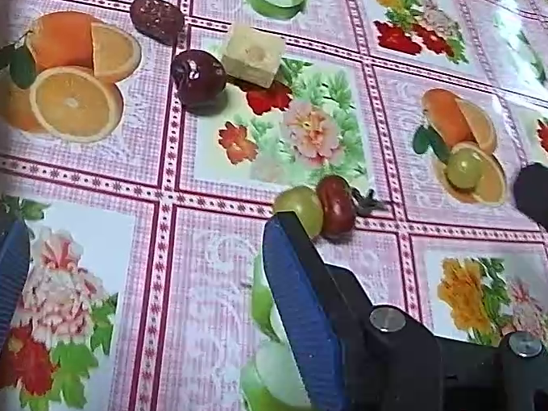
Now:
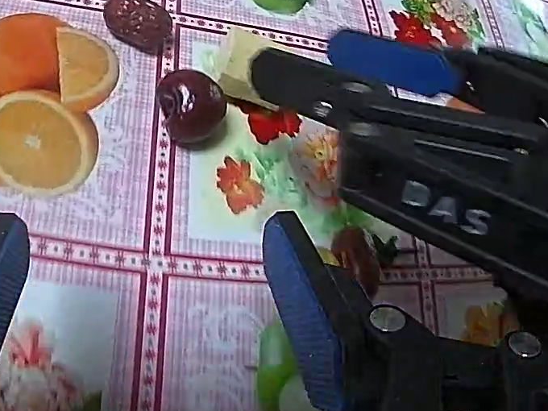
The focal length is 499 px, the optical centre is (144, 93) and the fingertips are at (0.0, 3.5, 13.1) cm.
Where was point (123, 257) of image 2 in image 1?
[141, 190]
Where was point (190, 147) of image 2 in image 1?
[197, 112]
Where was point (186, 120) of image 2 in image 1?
[193, 86]
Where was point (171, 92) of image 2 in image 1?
[181, 66]
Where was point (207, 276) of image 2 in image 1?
[209, 209]
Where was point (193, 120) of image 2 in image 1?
[198, 87]
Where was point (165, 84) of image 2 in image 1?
[177, 60]
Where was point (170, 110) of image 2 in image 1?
[180, 81]
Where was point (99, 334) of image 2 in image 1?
[119, 246]
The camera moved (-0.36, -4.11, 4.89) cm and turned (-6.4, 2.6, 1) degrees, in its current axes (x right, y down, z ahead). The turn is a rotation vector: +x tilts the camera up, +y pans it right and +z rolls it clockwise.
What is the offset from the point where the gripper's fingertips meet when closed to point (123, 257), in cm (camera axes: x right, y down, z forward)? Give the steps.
In image 1: (141, 190)
Lens distortion: small
Corrected for the turn = (141, 190) rotated by (6.4, -2.6, -1) degrees = (120, 133)
Shift in y = 133 - 257 = -124 px
Pixels from centre = 133 - 93 = 40 px
Depth = (focal length * move down - pixels from centre * move ahead) / shift = (499 * (-4.11) - 40 * 4.89) / (-124) = (-2050.89 - 195.6) / (-124) = -2246.49 / (-124) = 18.1 cm
Right of the camera ~ -0.8 cm
Down from the camera ~ 6.2 cm
From the fingertips = (right, down, depth) - fingertips = (-0.8, 6.2, 18.1) - (0.0, 3.5, 13.1) = (-0.8, 2.7, 5.0) cm
Between the fingers? no
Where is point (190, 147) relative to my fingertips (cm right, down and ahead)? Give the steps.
In image 1: (197, 112)
Lens distortion: small
Corrected for the turn = (197, 112) rotated by (6.4, -2.6, -1) degrees = (174, 55)
Shift in y = 55 - 147 = -92 px
Pixels from centre = 55 - 93 = -38 px
Depth = (focal length * move down - pixels from centre * move ahead) / shift = (499 * (-4.11) - (-38) * 4.89) / (-92) = (-2050.89 - (-185.82)) / (-92) = -1865.07 / (-92) = 20.3 cm
Right of the camera = (x - centre x) * depth / focal length = (190 - 144) * 20.3 / 499 = 1.9 cm
Down from the camera = (y - centre y) * depth / focal length = (147 - 93) * 20.3 / 499 = 2.2 cm
From the fingertips = (right, down, depth) - fingertips = (1.9, 2.2, 20.3) - (0.0, 3.5, 13.1) = (1.9, -1.3, 7.2) cm
Between the fingers? no
